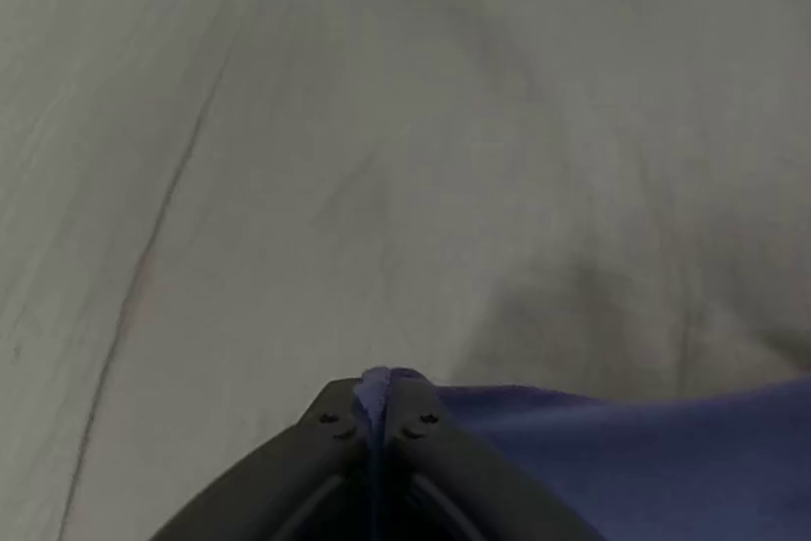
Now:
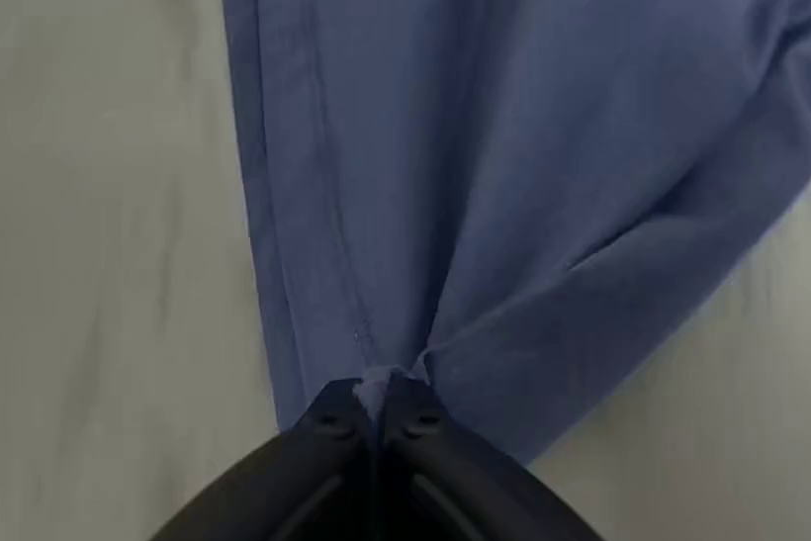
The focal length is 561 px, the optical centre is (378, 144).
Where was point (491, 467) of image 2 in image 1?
on the gripper
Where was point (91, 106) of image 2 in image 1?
out of view
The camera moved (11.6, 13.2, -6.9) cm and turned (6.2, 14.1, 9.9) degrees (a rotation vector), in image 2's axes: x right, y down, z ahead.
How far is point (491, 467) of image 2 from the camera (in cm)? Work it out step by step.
Same point in image 1: it moves with the camera, so can't triangulate
Depth ≈ 7.5 cm
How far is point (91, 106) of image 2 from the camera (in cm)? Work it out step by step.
Same point in image 1: out of view, so can't triangulate
Depth ≈ 17.2 cm
